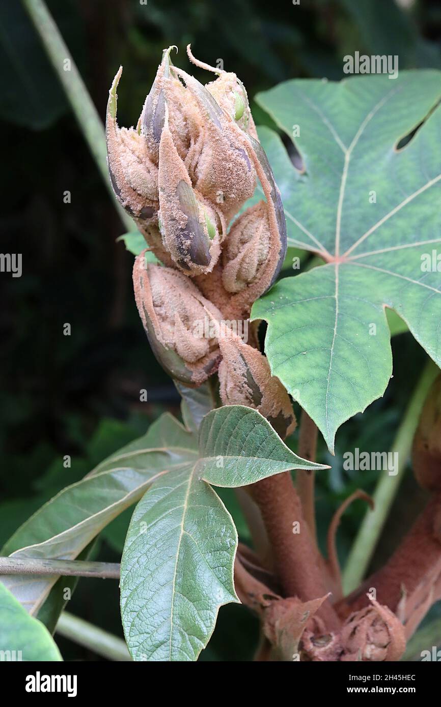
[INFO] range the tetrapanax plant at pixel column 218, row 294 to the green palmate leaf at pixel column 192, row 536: 10.7 cm
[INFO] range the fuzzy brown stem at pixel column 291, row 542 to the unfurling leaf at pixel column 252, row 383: 9.6 cm
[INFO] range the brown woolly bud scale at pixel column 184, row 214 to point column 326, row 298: 9.3 cm
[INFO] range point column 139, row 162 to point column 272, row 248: 6.8 cm
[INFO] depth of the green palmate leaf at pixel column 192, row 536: 42.3 cm
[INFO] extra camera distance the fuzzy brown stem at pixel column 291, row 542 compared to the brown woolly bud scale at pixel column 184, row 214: 7.1 cm
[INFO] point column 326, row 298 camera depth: 47.9 cm
